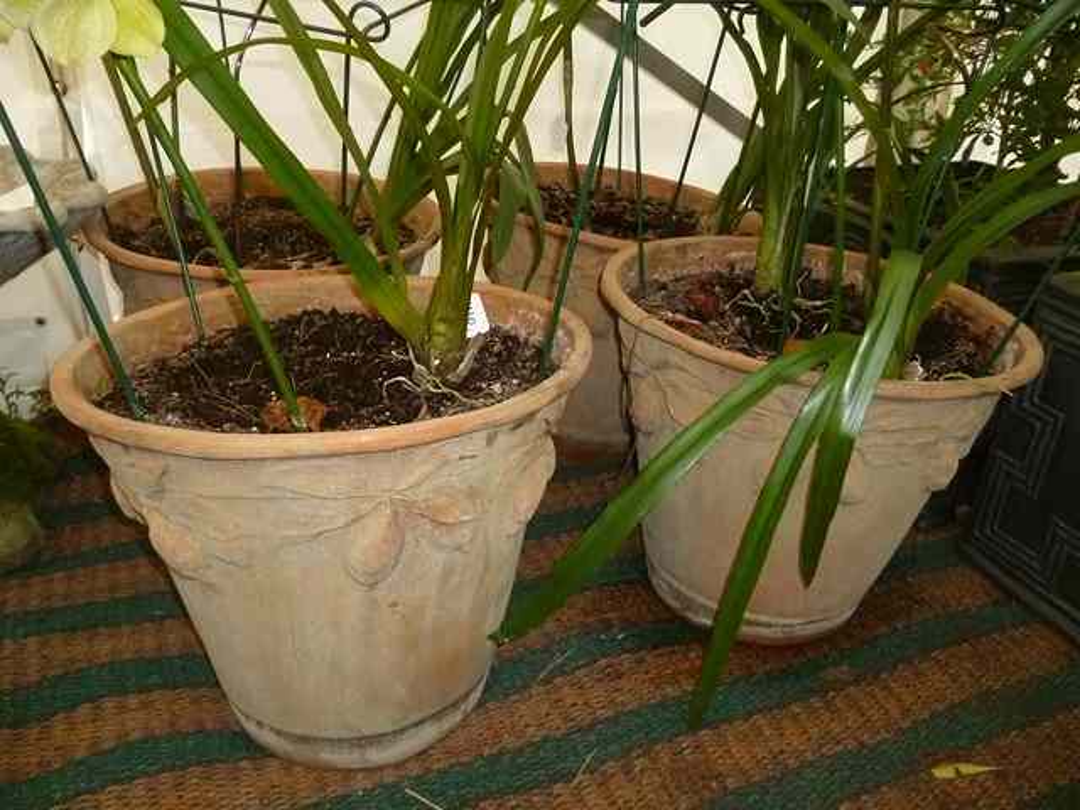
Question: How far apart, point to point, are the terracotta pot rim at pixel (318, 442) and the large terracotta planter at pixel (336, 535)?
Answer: approximately 10.1 cm

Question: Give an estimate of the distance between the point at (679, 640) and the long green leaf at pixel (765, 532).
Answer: approximately 40.0 cm

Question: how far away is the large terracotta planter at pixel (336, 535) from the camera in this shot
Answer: approximately 98.5 cm

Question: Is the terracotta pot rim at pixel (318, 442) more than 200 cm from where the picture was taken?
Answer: no

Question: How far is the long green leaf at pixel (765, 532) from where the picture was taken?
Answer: approximately 96.2 cm

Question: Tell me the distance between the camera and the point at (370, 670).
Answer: approximately 108.5 cm

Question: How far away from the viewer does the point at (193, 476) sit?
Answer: approximately 94.9 cm

